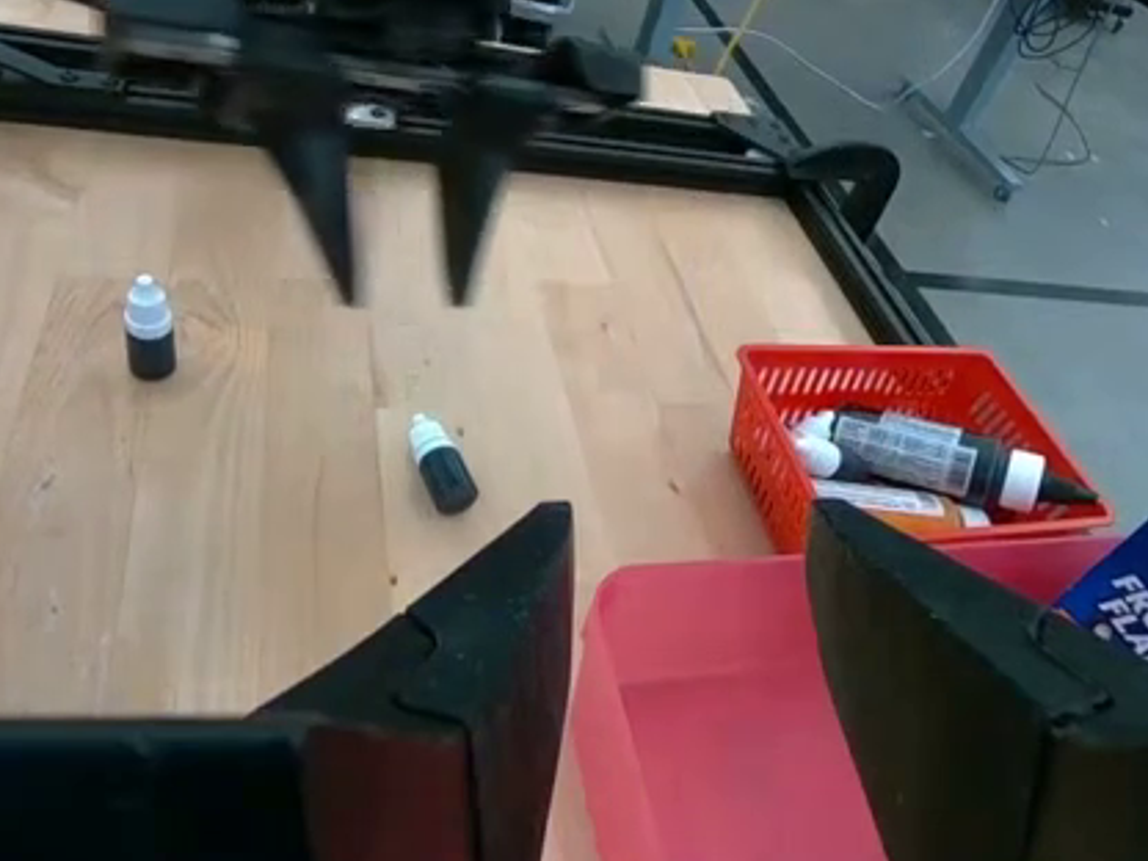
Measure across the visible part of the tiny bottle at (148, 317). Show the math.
True span: about 4.5 cm
Opposite edges: (145, 274), (154, 378)
Span in the image = sqrt((154 - 145)^2 + (378 - 274)^2) = 104 px
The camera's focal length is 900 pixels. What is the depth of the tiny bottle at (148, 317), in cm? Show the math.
Depth = focal length * true span / span in the image = 900 * 4.5 / 104 = 38.9 cm
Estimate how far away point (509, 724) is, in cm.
6.9
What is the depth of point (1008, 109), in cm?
333.9
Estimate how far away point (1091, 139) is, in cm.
336.6
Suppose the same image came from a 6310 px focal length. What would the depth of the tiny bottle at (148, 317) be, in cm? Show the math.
Depth = focal length * true span / span in the image = 6310 * 4.5 / 104 = 273.0 cm
